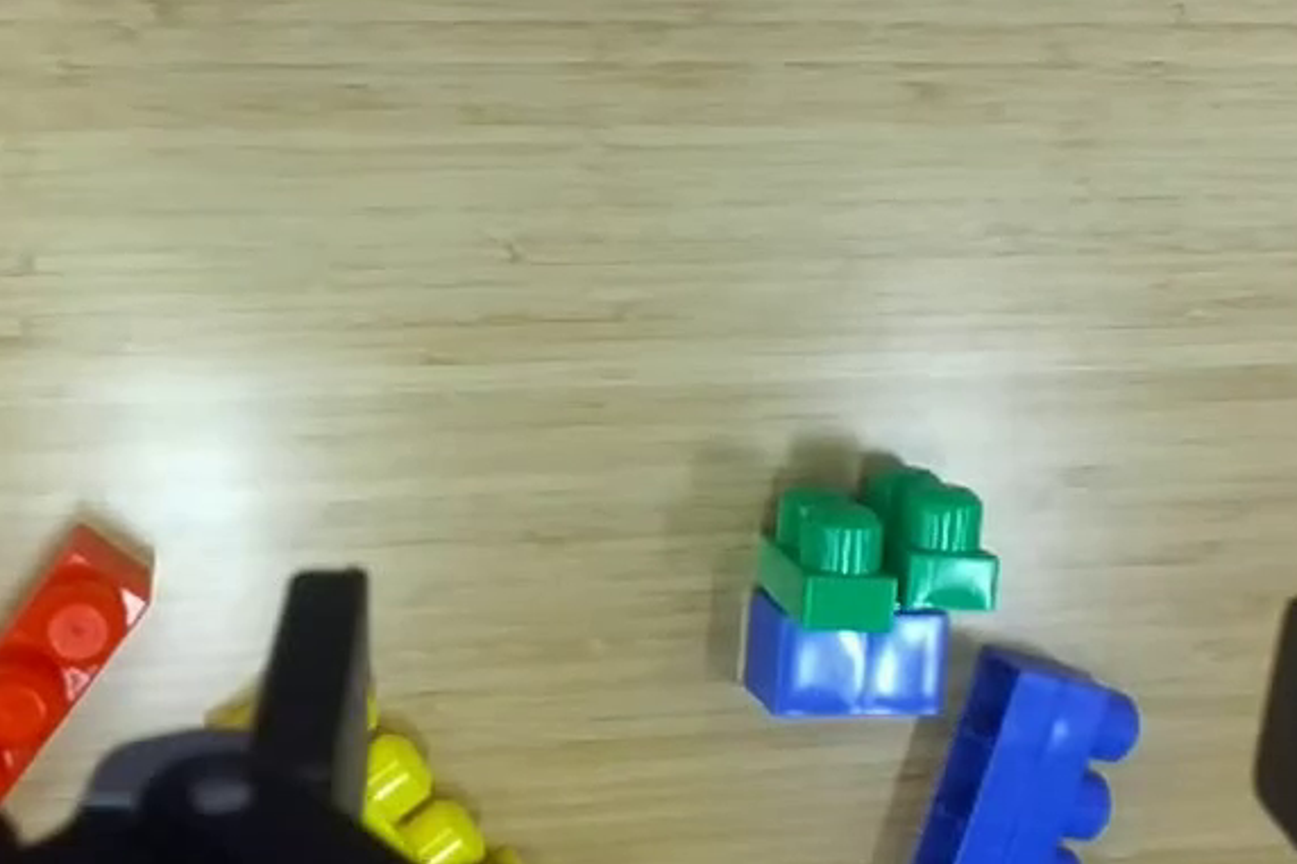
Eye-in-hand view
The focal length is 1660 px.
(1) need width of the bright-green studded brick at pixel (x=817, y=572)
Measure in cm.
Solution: 4.4cm
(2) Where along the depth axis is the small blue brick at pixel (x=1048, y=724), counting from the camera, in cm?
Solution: 59.4cm
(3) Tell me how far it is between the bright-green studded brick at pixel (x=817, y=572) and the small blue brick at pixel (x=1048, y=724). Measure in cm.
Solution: 12.0cm
